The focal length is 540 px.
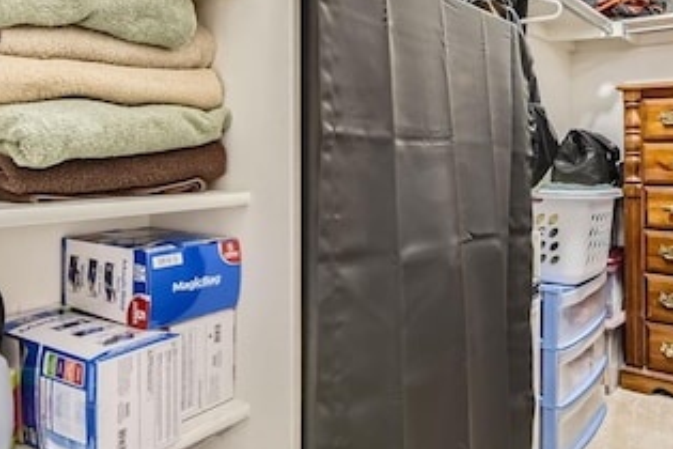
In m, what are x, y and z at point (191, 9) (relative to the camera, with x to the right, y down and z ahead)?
(-0.21, -0.33, 0.85)

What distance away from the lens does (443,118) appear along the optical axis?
1.04 m

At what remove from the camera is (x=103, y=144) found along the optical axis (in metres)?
0.75

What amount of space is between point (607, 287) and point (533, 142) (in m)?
1.34

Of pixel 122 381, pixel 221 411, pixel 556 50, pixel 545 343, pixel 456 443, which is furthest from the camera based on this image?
pixel 556 50

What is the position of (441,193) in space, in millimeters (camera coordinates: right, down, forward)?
(210, -63, 1040)

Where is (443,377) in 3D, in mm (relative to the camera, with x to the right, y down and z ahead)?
(215, 287, 1065)

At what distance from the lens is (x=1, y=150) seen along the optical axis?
2.28 ft

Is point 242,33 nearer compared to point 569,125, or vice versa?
point 242,33

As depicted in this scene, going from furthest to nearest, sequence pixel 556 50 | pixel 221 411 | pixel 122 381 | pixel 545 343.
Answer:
pixel 556 50 > pixel 545 343 > pixel 221 411 > pixel 122 381

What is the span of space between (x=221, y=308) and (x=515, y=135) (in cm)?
79

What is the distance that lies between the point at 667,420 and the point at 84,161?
2.43 metres

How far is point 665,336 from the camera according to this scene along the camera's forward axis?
233 centimetres

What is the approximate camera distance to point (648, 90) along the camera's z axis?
7.29ft

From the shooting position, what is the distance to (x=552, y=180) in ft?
7.66

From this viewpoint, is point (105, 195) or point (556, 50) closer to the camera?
point (105, 195)

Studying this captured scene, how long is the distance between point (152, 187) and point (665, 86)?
2254mm

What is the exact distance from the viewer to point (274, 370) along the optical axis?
903mm

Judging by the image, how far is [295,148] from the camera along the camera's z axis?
33.3 inches

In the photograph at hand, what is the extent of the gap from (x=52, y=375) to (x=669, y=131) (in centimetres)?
240

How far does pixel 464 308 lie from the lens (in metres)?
1.10

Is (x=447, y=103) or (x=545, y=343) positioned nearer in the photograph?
(x=447, y=103)

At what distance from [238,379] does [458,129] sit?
607mm
